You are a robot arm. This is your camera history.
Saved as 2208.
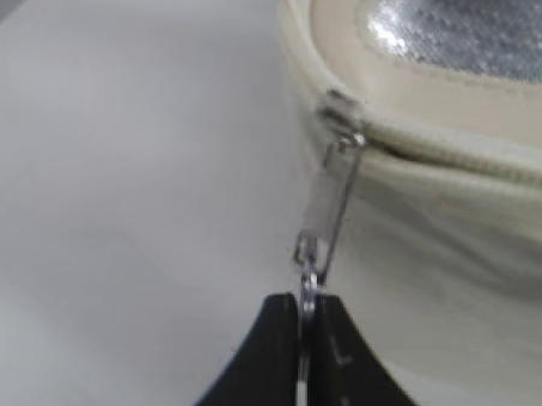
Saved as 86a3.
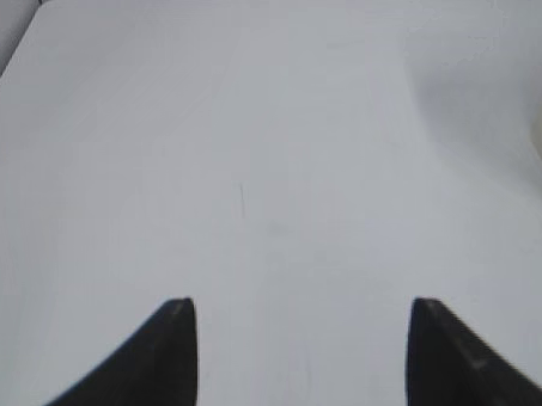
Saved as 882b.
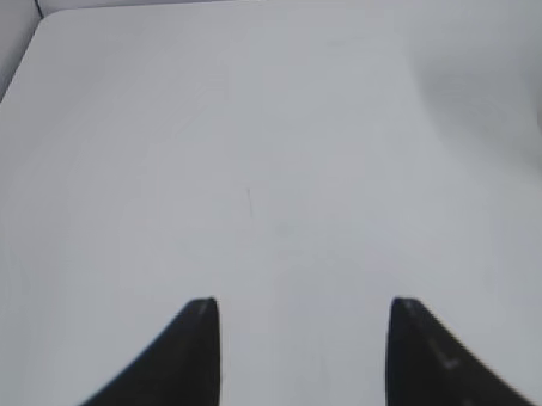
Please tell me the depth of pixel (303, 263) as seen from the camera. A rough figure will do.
Looks like 42 centimeters.

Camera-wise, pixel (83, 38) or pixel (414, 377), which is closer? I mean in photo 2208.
Closer: pixel (414, 377)

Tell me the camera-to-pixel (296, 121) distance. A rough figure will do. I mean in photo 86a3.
It's 53 centimeters away.

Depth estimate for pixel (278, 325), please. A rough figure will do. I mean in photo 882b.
I'd say 39 centimeters.

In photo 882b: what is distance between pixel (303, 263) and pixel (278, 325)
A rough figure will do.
About 5 centimeters, straight-line.

